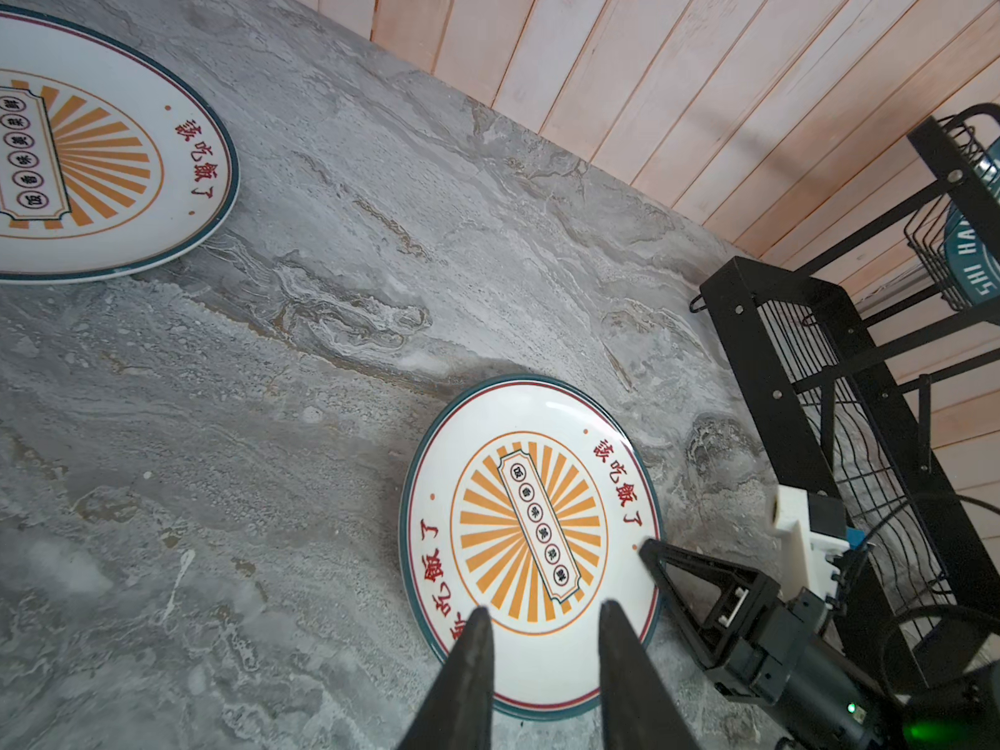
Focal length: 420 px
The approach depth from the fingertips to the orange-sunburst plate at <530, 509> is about 16.7 cm.
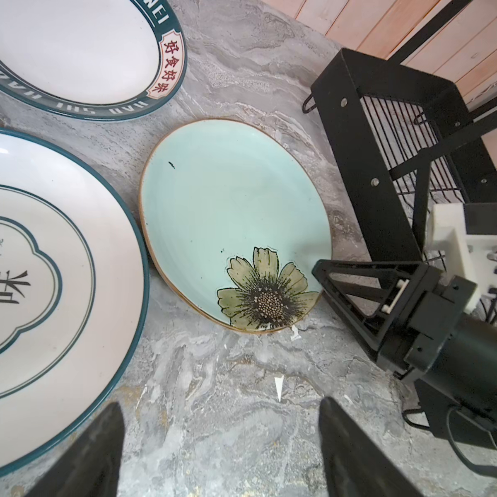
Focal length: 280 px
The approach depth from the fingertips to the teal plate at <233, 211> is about 20.6 cm.
